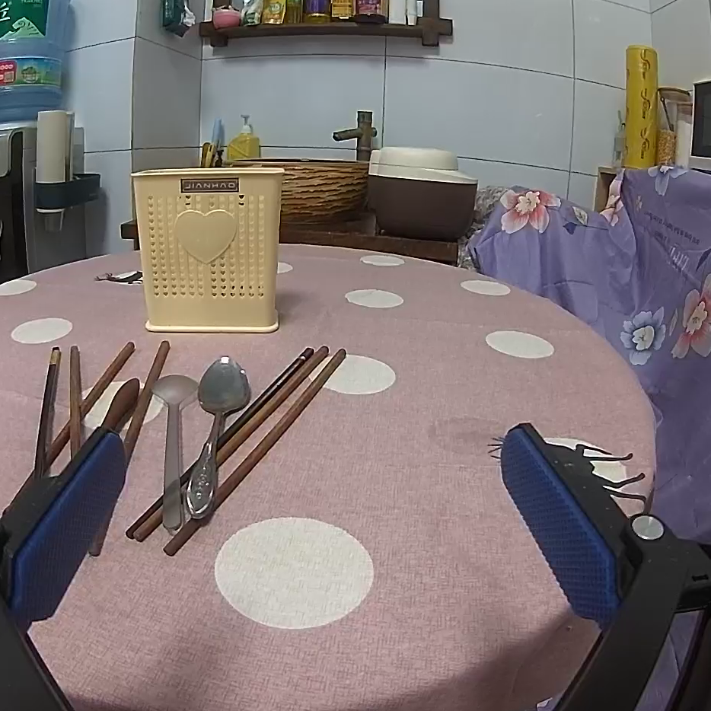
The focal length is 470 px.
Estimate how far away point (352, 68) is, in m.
1.291
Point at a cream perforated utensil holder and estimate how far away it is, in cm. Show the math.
Location: (208, 250)
Edge pixels: (141, 249), (276, 249)
Size in pixels = 276 - 141 = 135 px
Physical size: about 12.9 cm
Depth = focal length * physical size / size in pixels = 470 * 12.9 / 135 = 44.9 cm
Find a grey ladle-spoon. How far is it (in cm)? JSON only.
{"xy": [173, 444], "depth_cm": 26.8}
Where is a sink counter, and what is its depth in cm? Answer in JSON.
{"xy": [336, 201], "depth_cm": 104.9}
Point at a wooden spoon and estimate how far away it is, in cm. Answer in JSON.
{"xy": [120, 406], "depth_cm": 29.2}
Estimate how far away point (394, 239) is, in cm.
95.4
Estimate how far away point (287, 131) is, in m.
1.385
